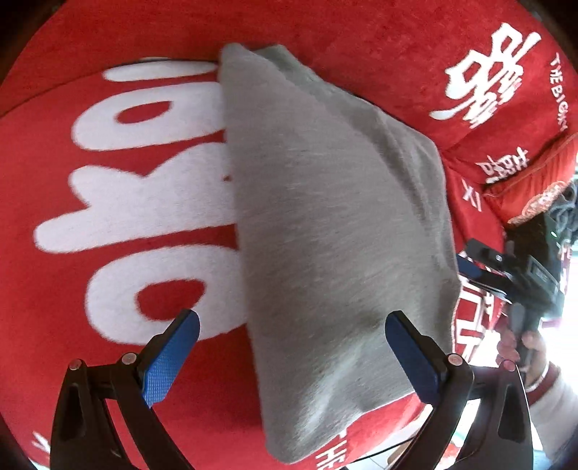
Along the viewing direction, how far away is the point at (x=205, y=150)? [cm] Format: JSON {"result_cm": 14}
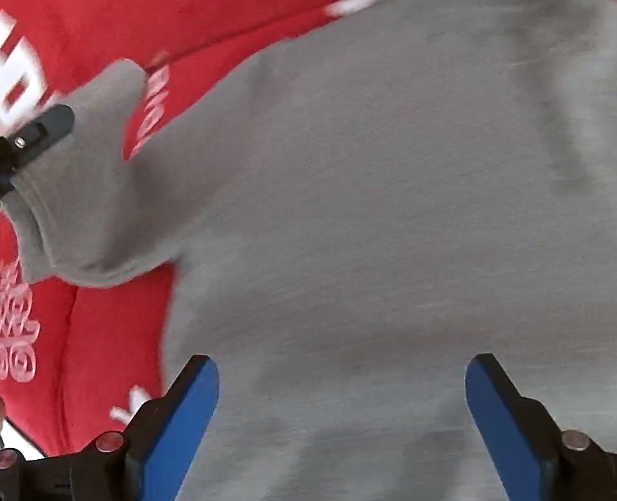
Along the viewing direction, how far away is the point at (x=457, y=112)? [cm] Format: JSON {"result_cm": 21}
